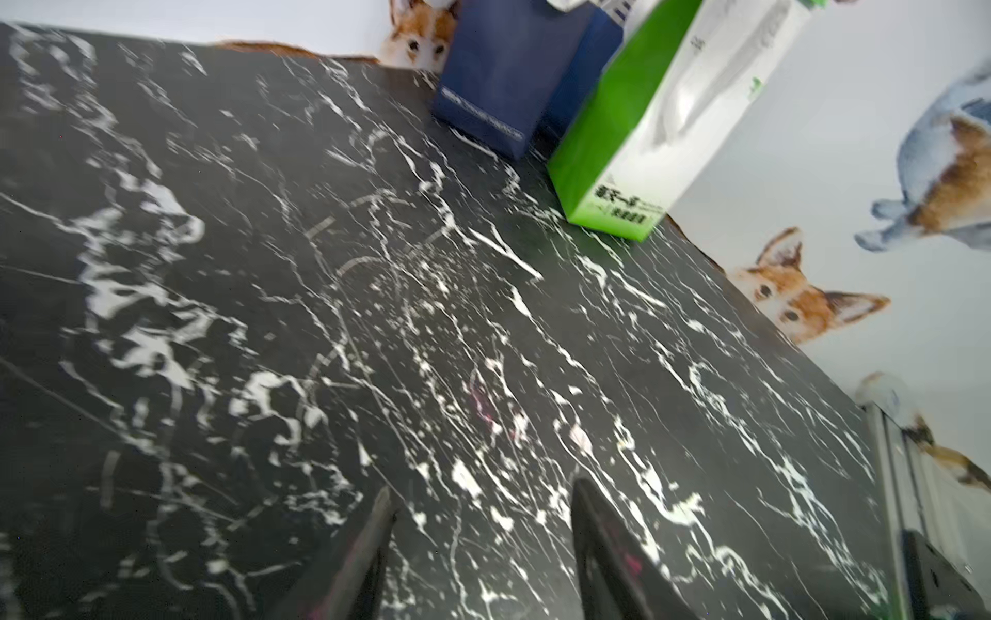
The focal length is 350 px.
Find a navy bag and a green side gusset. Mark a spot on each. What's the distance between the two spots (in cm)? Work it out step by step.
Navy bag: pixel (514, 46), depth ~ 33.8 cm
Green side gusset: pixel (617, 102), depth ~ 34.3 cm
Offset in the image plane ~ 11.4 cm
Depth offset = 34.3 - 33.8 = 0.5 cm
Straight-line distance = sqrt(offset in the image plane**2 + depth offset**2) = sqrt(11.4**2 + 0.5**2) = 11.4 cm
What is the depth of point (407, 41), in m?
0.46
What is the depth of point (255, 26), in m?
0.34
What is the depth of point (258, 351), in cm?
18.2
